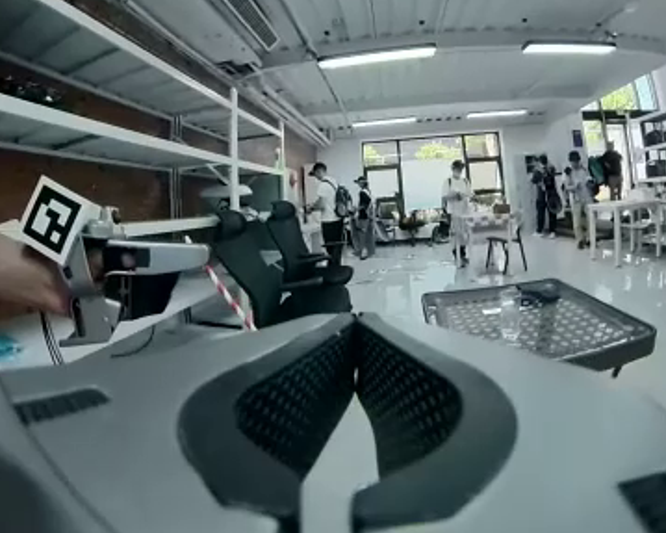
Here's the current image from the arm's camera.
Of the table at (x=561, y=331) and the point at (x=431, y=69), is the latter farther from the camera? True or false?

True.

